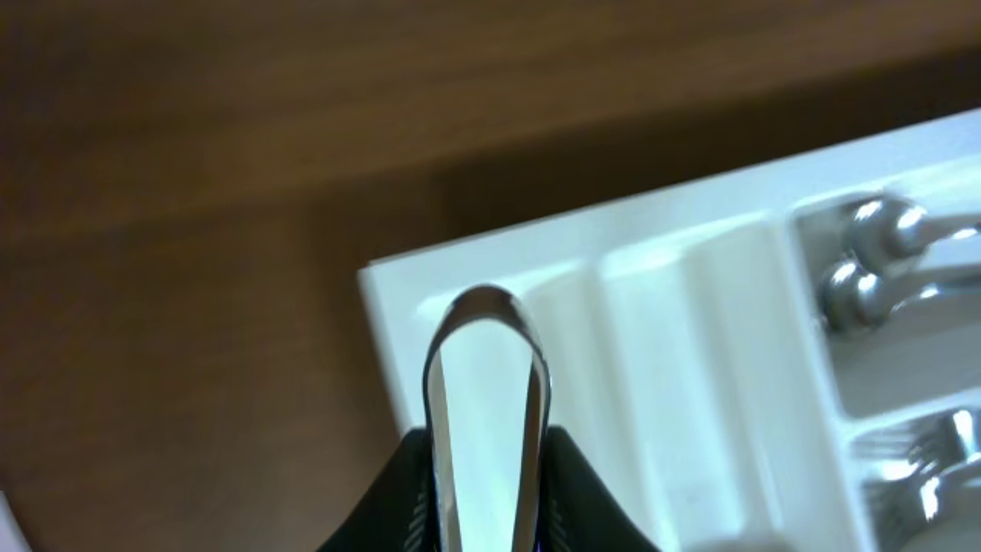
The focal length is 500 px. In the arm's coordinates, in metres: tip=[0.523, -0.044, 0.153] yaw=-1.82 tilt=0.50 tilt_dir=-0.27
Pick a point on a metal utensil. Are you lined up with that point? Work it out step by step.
Metal utensil: at (891, 235)
Where the gripper would land: (486, 356)
Offset right in the picture ≈ 0.196 m
Offset up in the picture ≈ 0.061 m
Picture right, in the arm's axes = (cos(yaw), sin(yaw)) = (cos(-1.82), sin(-1.82)) = (-0.247, -0.969)
Picture up, in the arm's axes = (-sin(yaw), cos(yaw)) = (0.969, -0.247)
Move = offset right × picture right + offset up × picture up = 0.196 × (-0.247, -0.969) + 0.061 × (0.969, -0.247) = (0.011, -0.205) m
Goal = tip + move = (0.523, -0.044) + (0.011, -0.205) = (0.534, -0.249) m
Length of the move = √(0.011² + (-0.205)²) = 0.205 m
Lined up (within 0.02 m)? 0.205 ≥ 0.02, so no
